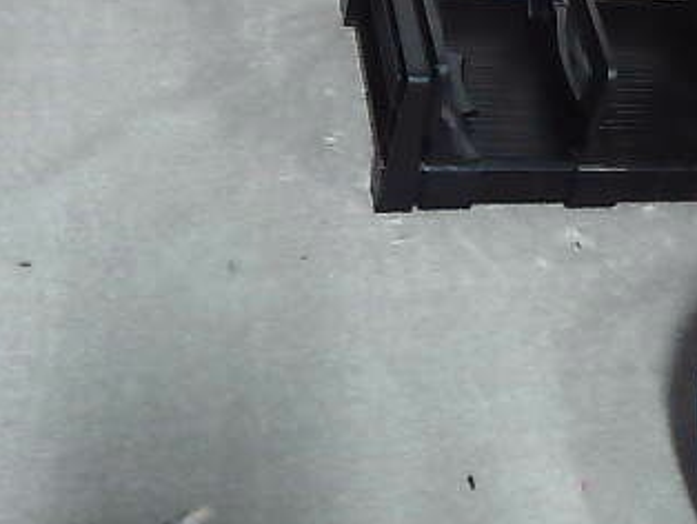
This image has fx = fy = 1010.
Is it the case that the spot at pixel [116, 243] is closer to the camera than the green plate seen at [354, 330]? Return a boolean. can't see any green plate
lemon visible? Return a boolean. false
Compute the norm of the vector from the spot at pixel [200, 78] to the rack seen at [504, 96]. 0.133 metres
